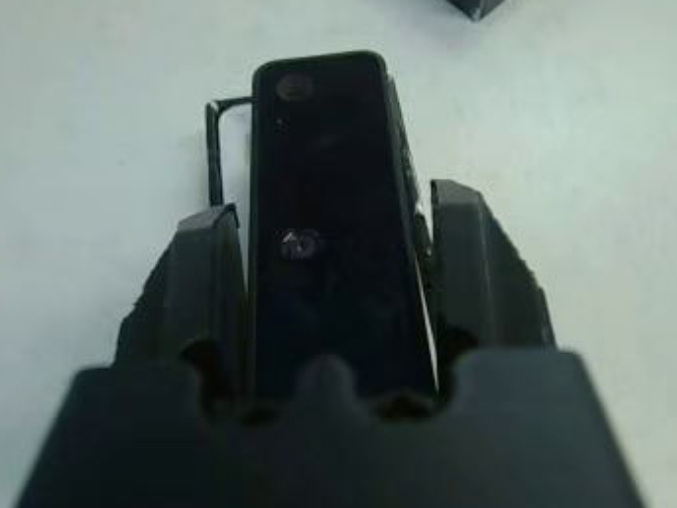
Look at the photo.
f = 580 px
Depth estimate for the point at 479,215, please. Use a full sentence. The camera's distance to the point at 479,215 comes out to 0.097 meters.
How much distance separates the camera from the point at 569,304? Use a full sentence. The picture puts the point at 569,304 at a depth of 0.148 meters.
What distance separates the point at 121,128 from the camera? Use a full sentence. From the viewpoint of this photo, the point at 121,128 is 0.168 meters away.
What is the depth value of the point at 585,130? Tell me briefly. The camera depth at the point at 585,130 is 0.165 meters.
What's the distance from my viewpoint to the point at 58,219? Use a full sentence. The point at 58,219 has a depth from the camera of 0.159 meters.
What's the depth of the point at 544,30 in this frame? Use a full sentence. Looking through the camera, the point at 544,30 is about 0.177 meters away.
Guess how far the point at 615,158 is from the lens. Use a full sentence. Along the camera's viewing axis, the point at 615,158 is 0.162 meters out.
